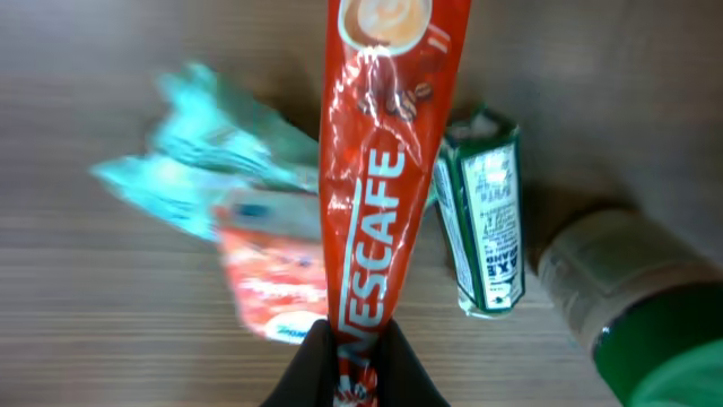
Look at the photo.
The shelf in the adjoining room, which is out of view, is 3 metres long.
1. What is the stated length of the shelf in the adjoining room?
The shelf is stated to be 3 metres long.
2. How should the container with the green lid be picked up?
It should be grasped firmly around its rounded body, with care taken not to loosen the lid.
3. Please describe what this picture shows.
A dark gripper holds a red Nescafe sachet above a wooden surface on which a teal packet, a pink and white packet, a small green box and a green-lidded container are lying.
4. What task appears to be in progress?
Picking up or placing a sachet
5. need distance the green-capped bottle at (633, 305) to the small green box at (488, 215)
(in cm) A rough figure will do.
7 centimeters
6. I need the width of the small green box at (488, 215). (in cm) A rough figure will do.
4 centimeters
